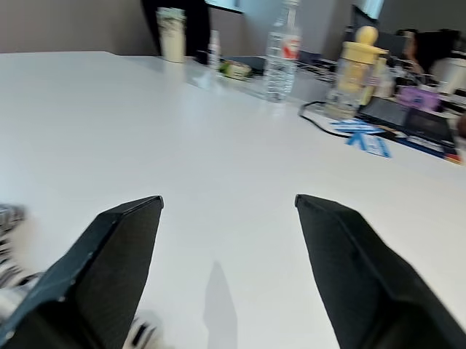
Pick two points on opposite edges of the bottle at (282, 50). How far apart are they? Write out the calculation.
Actual span ≈ 7.8 cm
Edge pixels: (267, 48), (298, 52)
Span in pixels = √((298 − 267)² + (52 − 48)²) = 31 px
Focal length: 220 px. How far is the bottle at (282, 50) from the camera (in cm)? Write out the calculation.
Distance from the camera = focal length × actual span ÷ span in pixels = 220 × 7.8 ÷ 31 = 55.4 cm
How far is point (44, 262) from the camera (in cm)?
16.1
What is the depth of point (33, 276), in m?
0.15
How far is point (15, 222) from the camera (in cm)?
18.1
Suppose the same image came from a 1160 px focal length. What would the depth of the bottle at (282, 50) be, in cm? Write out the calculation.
Distance from the camera = focal length × actual span ÷ span in pixels = 1160 × 7.8 ÷ 31 = 291.9 cm
